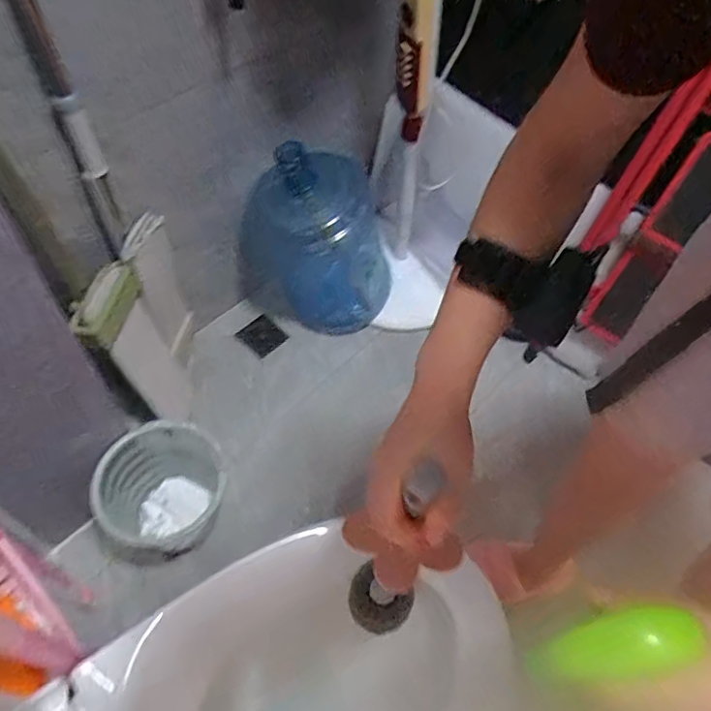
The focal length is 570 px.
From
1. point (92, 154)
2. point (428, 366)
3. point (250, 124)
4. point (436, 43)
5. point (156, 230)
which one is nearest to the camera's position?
point (428, 366)

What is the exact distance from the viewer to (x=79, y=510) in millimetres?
1110

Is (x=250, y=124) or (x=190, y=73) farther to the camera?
(x=250, y=124)

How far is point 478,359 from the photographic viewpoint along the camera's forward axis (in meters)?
0.42

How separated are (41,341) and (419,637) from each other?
69.4 centimetres

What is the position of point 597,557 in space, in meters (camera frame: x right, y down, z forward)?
(0.451, 0.377, 1.055)

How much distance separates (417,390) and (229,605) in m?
0.42

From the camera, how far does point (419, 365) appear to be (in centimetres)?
43.7

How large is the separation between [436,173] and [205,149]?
475 mm

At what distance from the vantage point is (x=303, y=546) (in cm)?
71.6

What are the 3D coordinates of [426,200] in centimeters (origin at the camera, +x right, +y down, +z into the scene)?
(16.7, -36.4, 132.5)

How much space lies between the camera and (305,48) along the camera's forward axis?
106.9cm

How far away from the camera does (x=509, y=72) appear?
39.30 inches

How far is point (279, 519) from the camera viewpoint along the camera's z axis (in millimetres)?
1176

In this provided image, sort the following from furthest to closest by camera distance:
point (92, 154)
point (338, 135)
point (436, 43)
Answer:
point (338, 135)
point (436, 43)
point (92, 154)

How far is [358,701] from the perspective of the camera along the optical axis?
0.78m

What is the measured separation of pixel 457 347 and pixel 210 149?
88.9 centimetres

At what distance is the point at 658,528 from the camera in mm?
1070

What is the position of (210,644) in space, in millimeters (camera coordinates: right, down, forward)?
(-170, 340, 666)

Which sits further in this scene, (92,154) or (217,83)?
(217,83)

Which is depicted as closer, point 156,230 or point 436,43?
point 436,43

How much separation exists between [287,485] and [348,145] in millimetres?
813

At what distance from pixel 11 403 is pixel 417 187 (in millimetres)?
887
